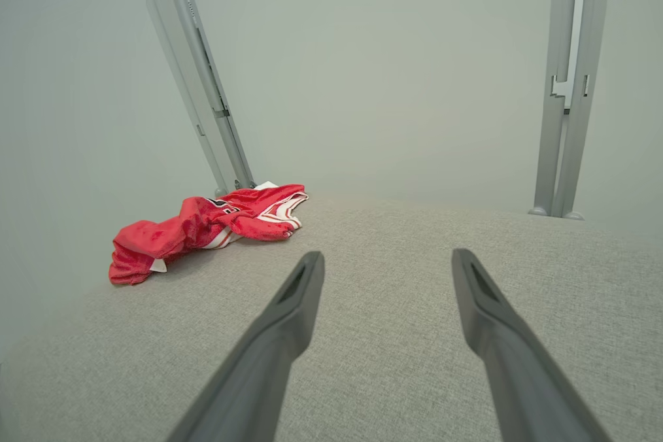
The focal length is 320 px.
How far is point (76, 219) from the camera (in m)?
0.83
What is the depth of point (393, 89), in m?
0.75
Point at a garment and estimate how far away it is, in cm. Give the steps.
Position in the image: (229, 213)
Edge pixels: (196, 197), (211, 248)
Apparent size = sqrt((211 - 196)^2 + (248 - 197)^2) = 53 px
Physical size ≈ 7.3 cm
Depth = focal length * physical size / apparent size = 320 * 7.3 / 53 = 44.1 cm
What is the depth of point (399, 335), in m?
0.26
